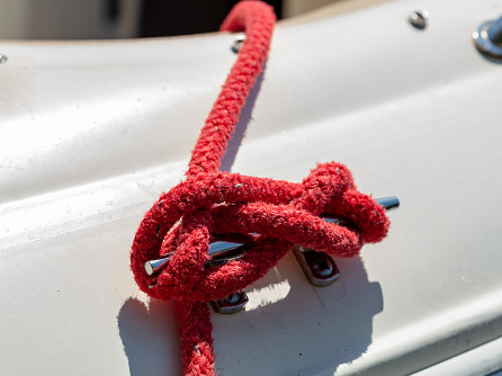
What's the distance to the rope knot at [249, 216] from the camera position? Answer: about 22.6 in
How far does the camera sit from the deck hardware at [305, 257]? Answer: about 24.1 in
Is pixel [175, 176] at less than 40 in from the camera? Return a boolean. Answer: true
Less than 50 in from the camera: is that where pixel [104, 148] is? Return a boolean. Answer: true
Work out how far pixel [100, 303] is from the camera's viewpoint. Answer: about 22.4 in
